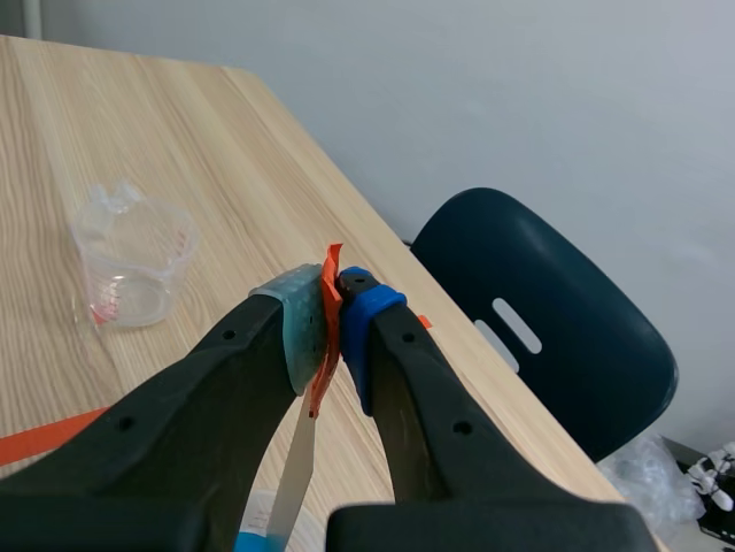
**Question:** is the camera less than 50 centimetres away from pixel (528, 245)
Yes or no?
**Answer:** no

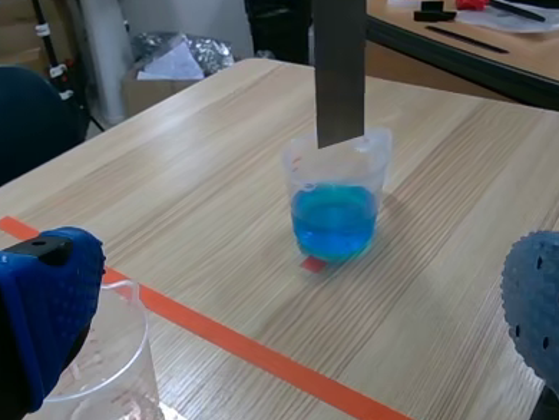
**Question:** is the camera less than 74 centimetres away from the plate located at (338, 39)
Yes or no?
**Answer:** yes

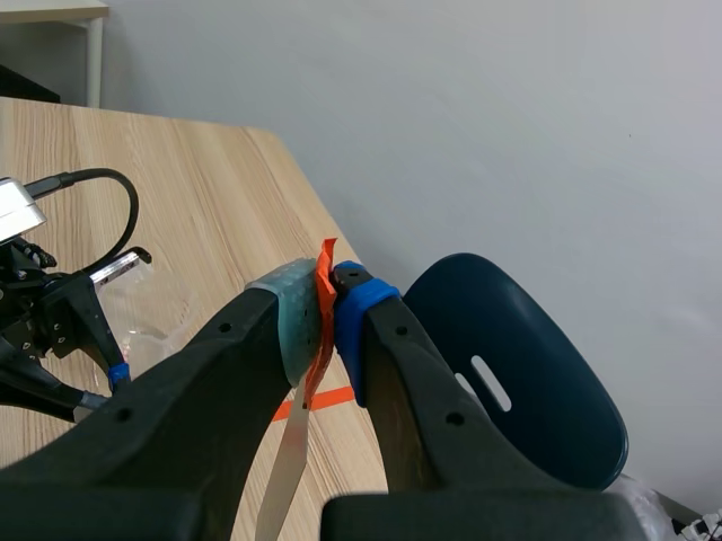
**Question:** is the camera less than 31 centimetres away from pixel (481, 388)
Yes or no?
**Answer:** no

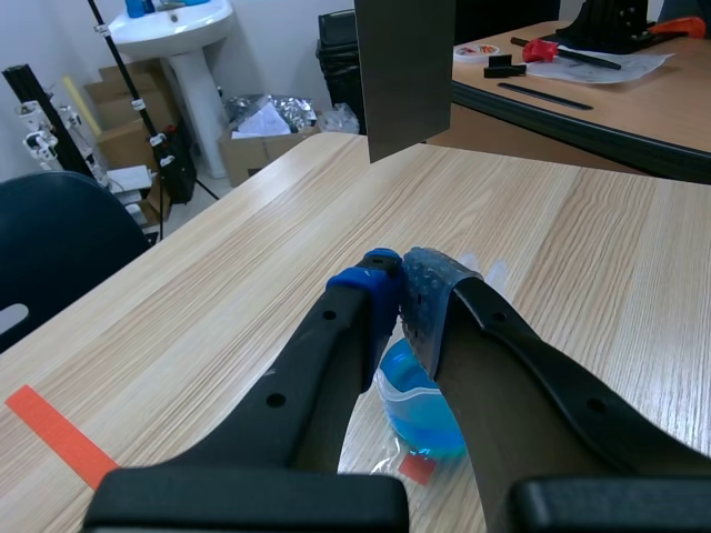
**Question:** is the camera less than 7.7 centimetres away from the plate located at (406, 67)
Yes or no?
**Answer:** no

